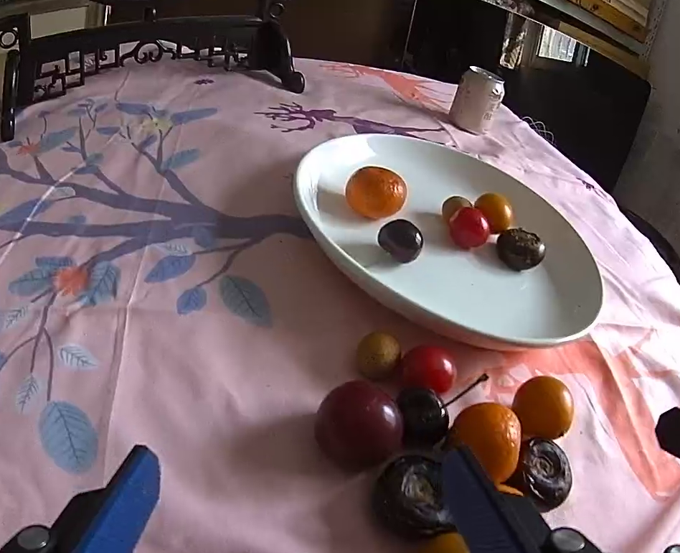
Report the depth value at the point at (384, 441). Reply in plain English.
The estimated depth of the point at (384, 441) from the camera is 17.8 centimeters.

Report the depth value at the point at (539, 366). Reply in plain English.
The estimated depth of the point at (539, 366) from the camera is 27.3 centimeters.

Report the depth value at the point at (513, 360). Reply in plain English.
The estimated depth of the point at (513, 360) from the camera is 26.9 centimeters.

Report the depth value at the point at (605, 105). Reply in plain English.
The estimated depth of the point at (605, 105) from the camera is 128.5 centimeters.

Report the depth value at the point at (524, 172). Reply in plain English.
The estimated depth of the point at (524, 172) from the camera is 50.7 centimeters.

